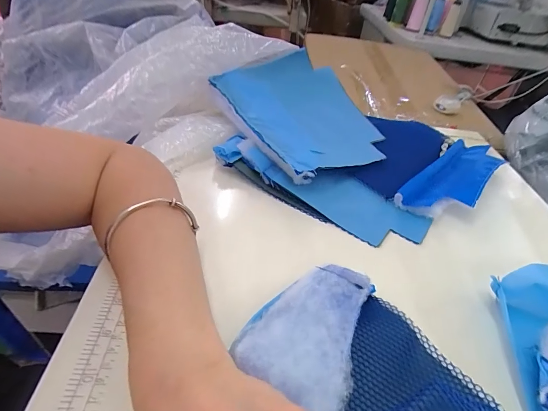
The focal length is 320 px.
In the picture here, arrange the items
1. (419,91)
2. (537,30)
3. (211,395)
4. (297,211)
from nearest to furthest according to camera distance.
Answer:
(211,395) < (297,211) < (419,91) < (537,30)

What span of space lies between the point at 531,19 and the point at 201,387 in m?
1.621

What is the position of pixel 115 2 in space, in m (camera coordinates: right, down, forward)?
(-0.308, -0.398, 0.651)

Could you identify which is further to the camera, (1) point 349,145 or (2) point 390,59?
(2) point 390,59

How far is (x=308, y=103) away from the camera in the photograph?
0.470 meters

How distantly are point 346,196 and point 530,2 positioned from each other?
1472 mm

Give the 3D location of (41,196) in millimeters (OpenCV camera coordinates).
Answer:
(-175, -7, 255)

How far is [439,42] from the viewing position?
113.1cm

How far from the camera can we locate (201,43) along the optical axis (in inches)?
17.60

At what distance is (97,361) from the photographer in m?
0.223

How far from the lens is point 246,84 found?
17.66 inches

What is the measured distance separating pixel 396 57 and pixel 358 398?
0.995m

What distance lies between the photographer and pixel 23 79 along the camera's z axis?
68.1 centimetres

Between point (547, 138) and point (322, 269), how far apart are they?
0.534 meters

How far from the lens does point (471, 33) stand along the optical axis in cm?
129.8

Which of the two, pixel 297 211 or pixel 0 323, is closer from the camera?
pixel 297 211

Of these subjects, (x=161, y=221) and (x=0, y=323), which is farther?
(x=0, y=323)

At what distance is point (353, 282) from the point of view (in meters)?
0.257

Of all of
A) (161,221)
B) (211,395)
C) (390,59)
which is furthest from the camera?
(390,59)

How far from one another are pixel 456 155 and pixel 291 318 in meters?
0.408

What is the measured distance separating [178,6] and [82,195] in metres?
0.548

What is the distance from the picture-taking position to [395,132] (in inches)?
19.69

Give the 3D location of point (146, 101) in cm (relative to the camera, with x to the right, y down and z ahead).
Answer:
(-16.6, -13.7, 43.5)
